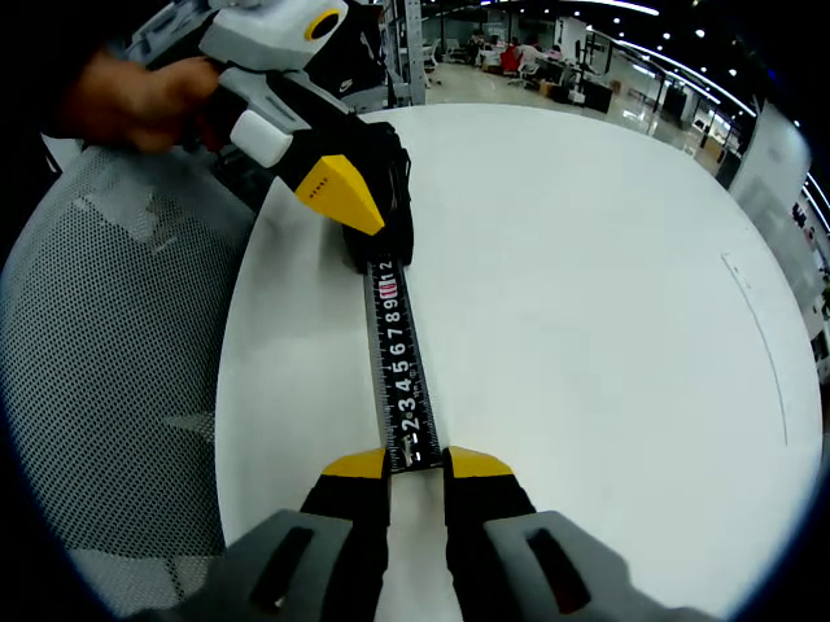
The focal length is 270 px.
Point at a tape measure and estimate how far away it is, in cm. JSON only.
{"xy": [405, 408], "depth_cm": 12.4}
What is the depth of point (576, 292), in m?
0.17
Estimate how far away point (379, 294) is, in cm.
16.1
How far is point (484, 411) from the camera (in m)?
0.14
